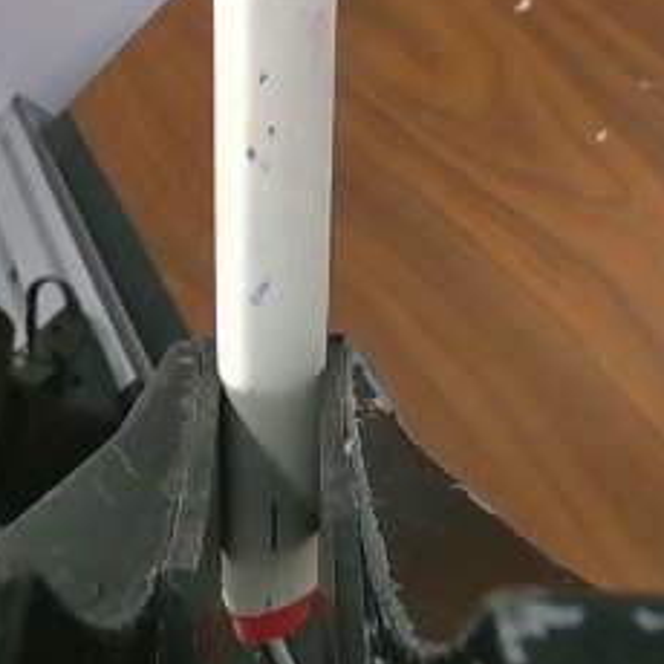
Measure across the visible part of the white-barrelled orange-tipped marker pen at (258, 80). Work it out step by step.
Physical size ≈ 1.2 cm
Edge pixels: (214, 79), (332, 83)
Size in the image = √((332 − 214)² + (83 − 79)²) = 118 px
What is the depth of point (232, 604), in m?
0.130
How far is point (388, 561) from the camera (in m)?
0.081
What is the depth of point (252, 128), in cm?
11.2
